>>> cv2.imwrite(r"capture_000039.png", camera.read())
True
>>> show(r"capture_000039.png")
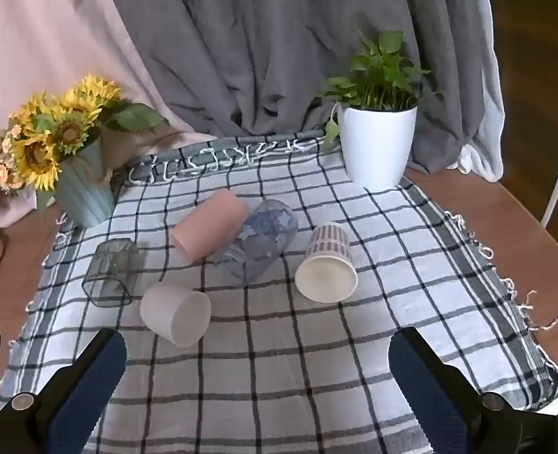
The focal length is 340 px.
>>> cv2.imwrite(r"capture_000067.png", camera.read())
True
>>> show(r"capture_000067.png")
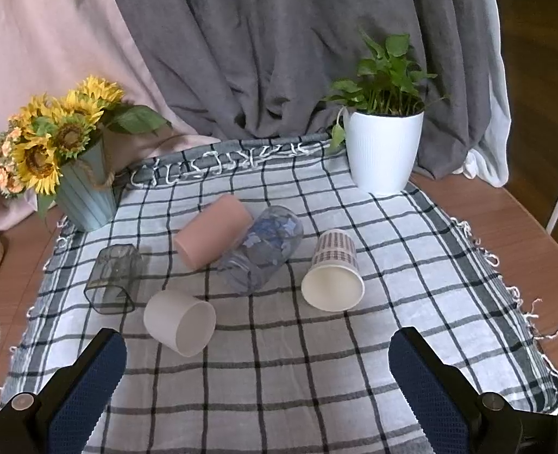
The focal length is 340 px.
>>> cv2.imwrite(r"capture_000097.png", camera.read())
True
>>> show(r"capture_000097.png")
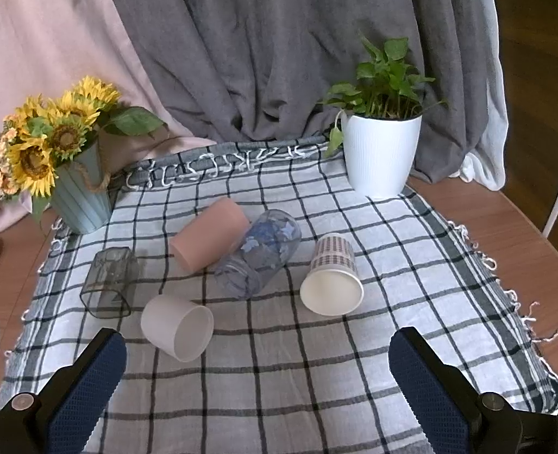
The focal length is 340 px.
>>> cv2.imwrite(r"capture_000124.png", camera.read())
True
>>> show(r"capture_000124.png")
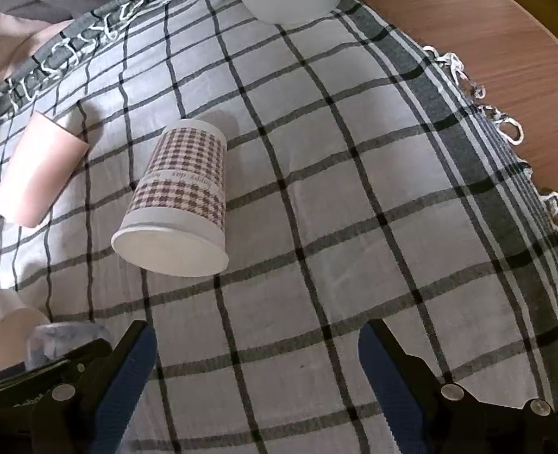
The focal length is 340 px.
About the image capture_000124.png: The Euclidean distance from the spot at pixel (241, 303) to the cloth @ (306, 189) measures 0.088 meters.
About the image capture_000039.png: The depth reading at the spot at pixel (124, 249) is 0.450 meters.
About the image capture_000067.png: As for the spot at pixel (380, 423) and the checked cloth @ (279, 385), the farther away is the checked cloth @ (279, 385).
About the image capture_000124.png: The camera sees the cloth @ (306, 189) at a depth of 0.230 meters.
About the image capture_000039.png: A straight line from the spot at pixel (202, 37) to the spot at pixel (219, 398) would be 0.581 meters long.
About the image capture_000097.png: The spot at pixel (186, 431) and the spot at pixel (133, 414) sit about 0.065 meters from each other.
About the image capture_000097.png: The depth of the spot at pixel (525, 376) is 0.287 meters.
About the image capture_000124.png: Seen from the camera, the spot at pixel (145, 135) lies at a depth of 0.290 meters.
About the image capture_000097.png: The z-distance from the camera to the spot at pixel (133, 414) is 0.302 meters.
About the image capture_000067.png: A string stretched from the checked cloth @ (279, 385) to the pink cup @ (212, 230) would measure 0.232 meters.
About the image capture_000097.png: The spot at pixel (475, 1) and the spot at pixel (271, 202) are 0.525 meters apart.
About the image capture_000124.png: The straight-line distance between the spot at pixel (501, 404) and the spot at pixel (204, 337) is 0.199 meters.
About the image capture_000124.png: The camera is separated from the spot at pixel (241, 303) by 0.212 meters.
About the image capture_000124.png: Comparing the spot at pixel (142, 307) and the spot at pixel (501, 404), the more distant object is the spot at pixel (142, 307).
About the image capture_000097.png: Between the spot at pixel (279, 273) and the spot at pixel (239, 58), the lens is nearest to the spot at pixel (279, 273).
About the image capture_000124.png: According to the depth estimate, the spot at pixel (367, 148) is 0.230 meters from the camera.
